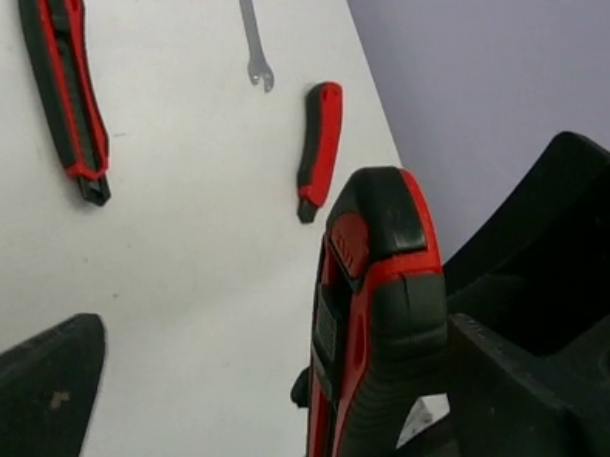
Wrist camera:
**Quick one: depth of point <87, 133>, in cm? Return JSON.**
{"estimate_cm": 36.7}

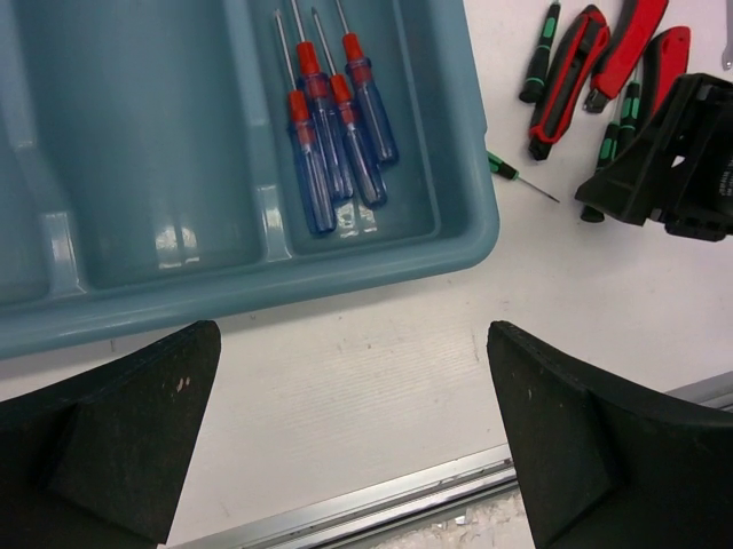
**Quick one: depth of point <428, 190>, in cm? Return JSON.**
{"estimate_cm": 31.1}

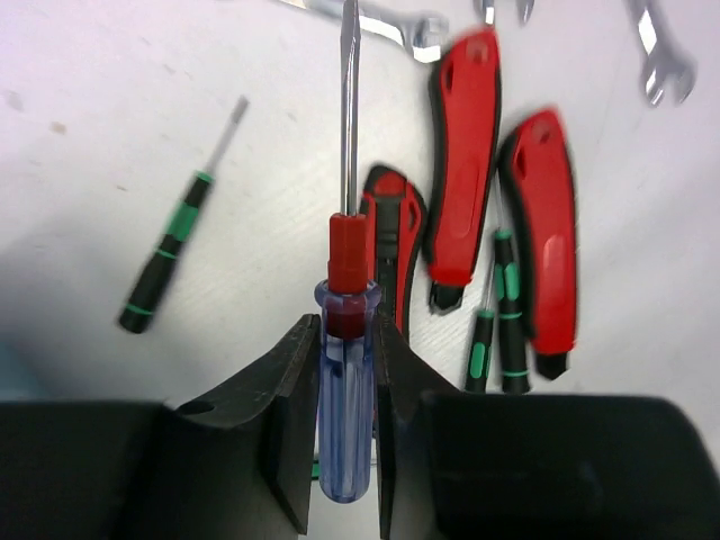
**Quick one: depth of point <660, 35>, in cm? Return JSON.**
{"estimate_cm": 25.3}

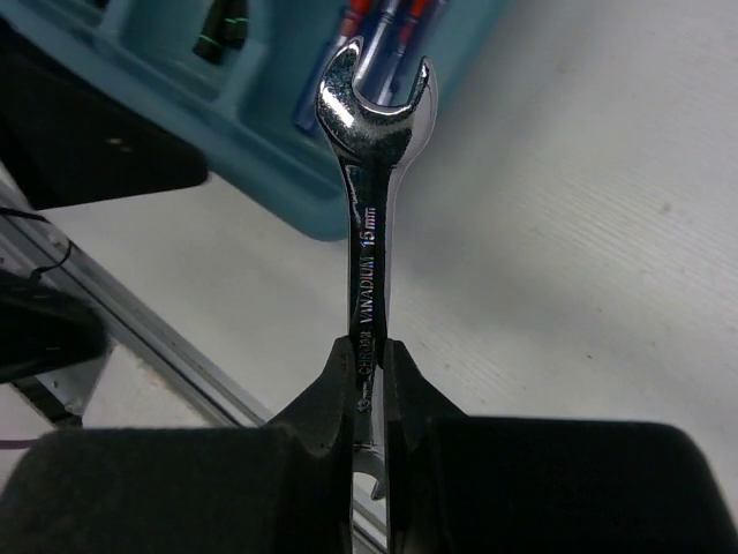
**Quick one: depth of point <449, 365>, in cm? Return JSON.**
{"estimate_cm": 30.2}

